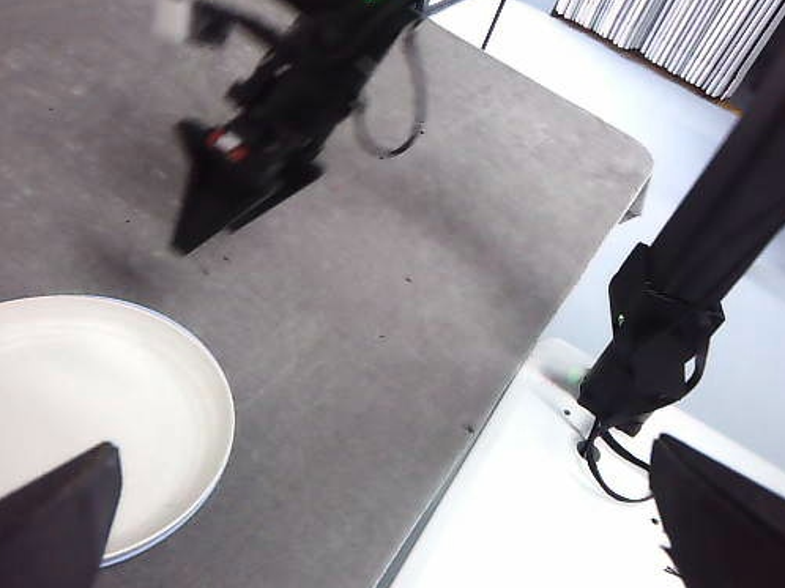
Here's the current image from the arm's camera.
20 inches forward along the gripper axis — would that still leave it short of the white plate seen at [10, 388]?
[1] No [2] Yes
[1] No
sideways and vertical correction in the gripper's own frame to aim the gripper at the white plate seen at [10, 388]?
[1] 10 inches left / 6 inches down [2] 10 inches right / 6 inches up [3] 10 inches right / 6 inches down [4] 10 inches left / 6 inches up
[1] 10 inches left / 6 inches down
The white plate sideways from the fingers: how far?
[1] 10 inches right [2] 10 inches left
[2] 10 inches left
